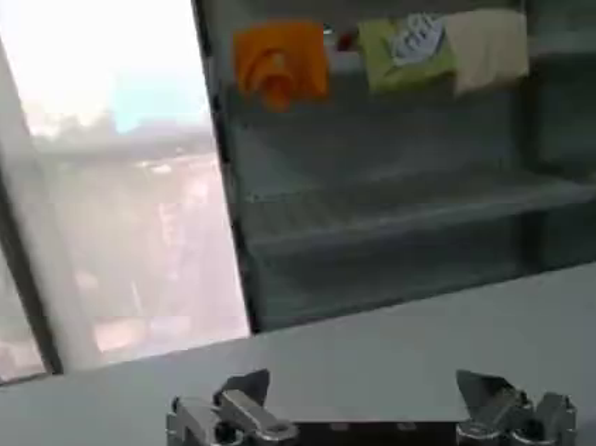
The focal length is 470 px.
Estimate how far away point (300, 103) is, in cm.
130.5
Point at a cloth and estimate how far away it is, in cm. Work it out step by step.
Location: (280, 47)
Edges: (236, 72), (326, 59)
Size in pixels = √((326 − 236)² + (72 − 59)²) = 91 px
True size ≈ 17.9 cm
Distance from the camera = focal length × true size ÷ size in pixels = 470 × 17.9 ÷ 91 = 92.5 cm
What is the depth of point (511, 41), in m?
1.016
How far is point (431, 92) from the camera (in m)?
1.384
